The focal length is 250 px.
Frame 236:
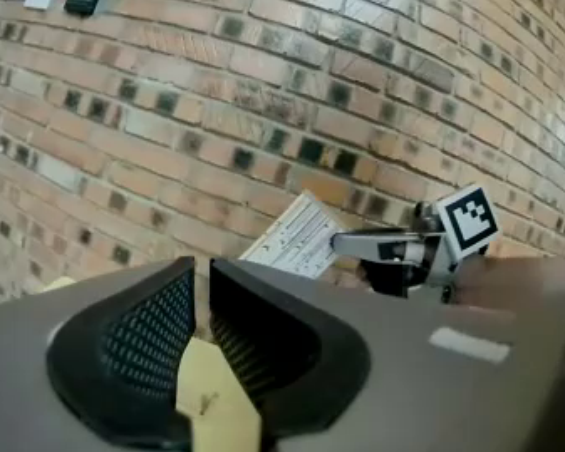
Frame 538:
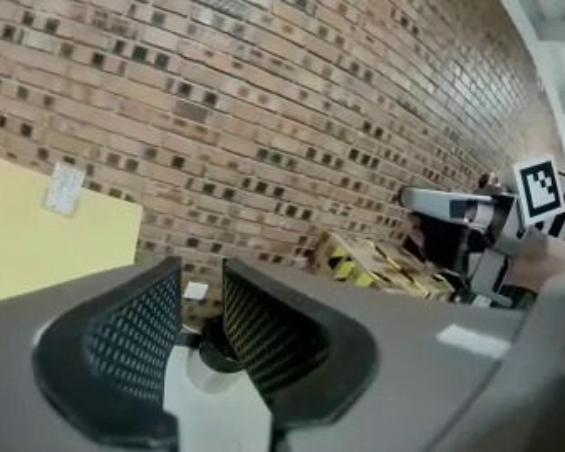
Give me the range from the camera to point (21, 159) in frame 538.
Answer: About 0.537 m
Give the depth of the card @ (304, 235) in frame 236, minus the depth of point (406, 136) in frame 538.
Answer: -0.805 m
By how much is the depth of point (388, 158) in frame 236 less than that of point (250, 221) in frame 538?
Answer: 0.503 m
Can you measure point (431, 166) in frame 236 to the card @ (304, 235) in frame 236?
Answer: About 0.377 m
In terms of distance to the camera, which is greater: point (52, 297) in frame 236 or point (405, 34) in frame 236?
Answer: Point (405, 34) in frame 236
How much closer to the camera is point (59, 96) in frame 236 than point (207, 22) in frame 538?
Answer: 0.210 m
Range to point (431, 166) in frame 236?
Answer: About 0.548 m
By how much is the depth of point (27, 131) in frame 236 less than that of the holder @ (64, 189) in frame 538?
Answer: 0.138 m
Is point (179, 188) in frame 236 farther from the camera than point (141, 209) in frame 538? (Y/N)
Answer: N
